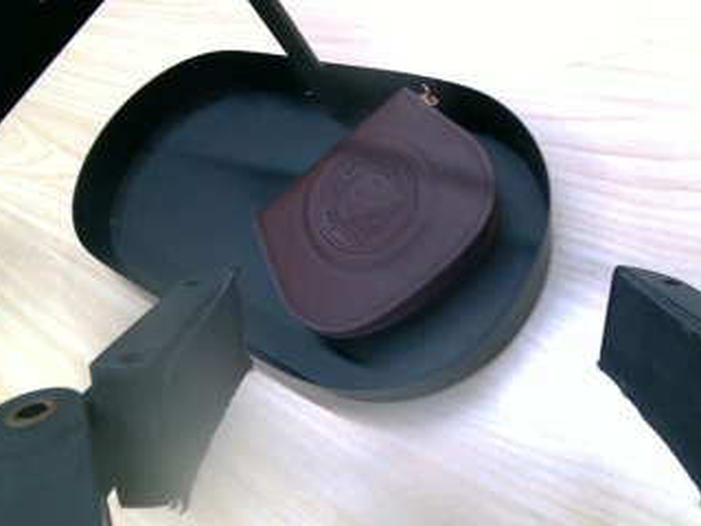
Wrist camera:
Would you mind estimating how wide the small brown leather zip pouch is?

10.6 centimetres.

please estimate depth for the small brown leather zip pouch

19.9 centimetres.

